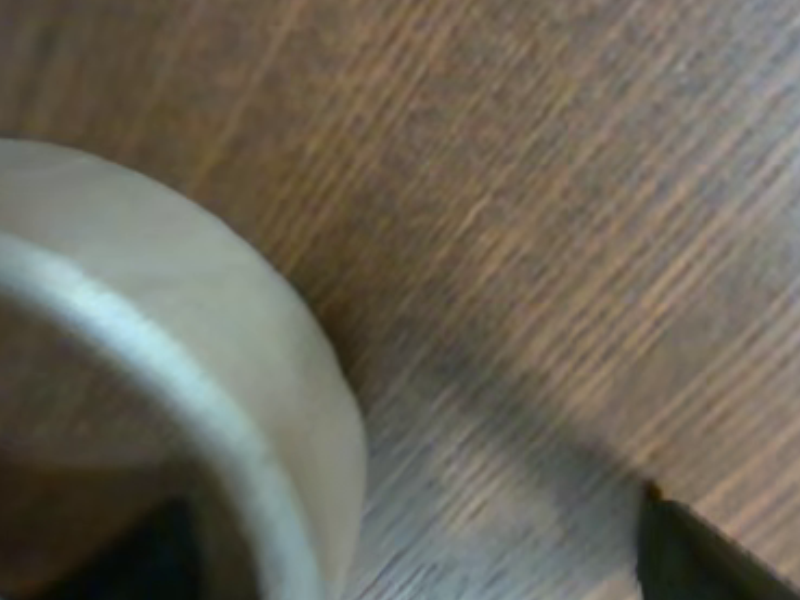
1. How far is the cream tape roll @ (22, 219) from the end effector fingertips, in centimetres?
6.2 centimetres.
